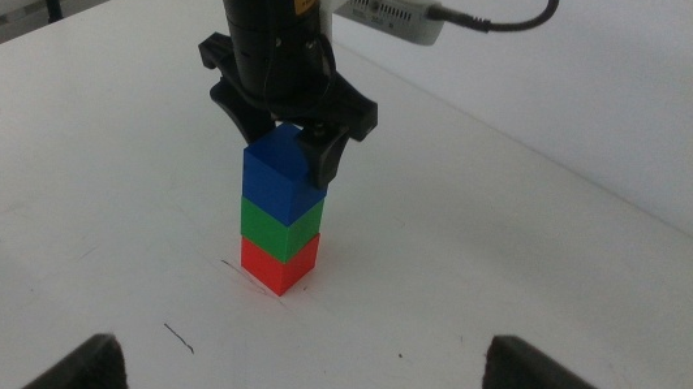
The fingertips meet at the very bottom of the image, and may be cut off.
Robot, how far are your fingertips from the small dark scribble seen at (x=179, y=337)?
A) 395 mm B) 695 mm

A

